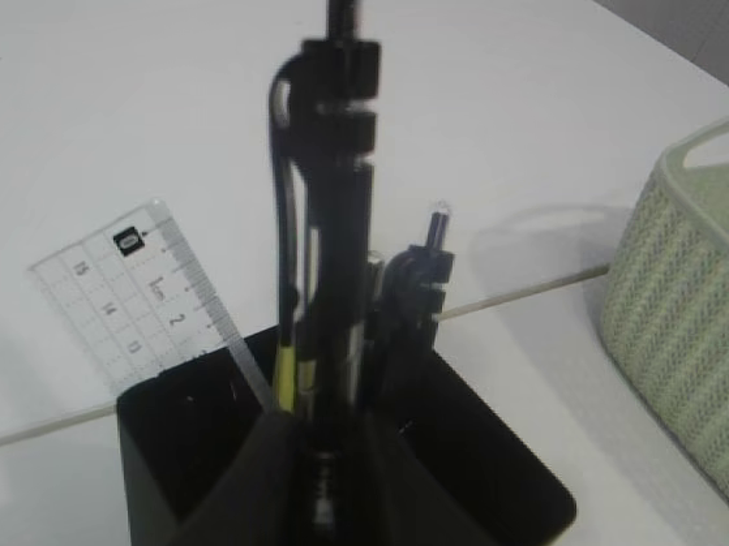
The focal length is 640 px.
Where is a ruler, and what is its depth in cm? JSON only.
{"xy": [131, 287], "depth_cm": 13.1}
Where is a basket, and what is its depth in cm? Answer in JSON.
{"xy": [667, 300], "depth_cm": 26.1}
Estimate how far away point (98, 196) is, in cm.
33.7
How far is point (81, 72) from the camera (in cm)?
42.0
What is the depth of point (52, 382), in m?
0.254
